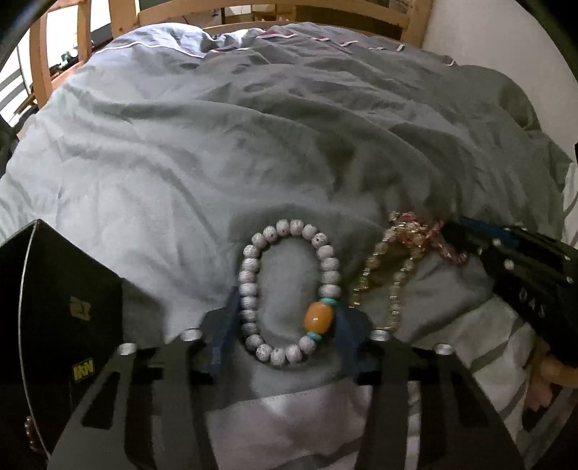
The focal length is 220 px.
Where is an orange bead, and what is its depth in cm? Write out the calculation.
Pixel: (318, 317)
Edge pixels: (313, 333), (324, 303)
Span in the image = sqrt((324 - 313)^2 + (333 - 303)^2) = 32 px
Real span: about 1.5 cm
Distance from the camera = focal length * real span / span in the image = 220 * 1.5 / 32 = 10.3 cm
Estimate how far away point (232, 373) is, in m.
0.086
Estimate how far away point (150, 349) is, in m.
0.069
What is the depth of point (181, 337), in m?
0.074
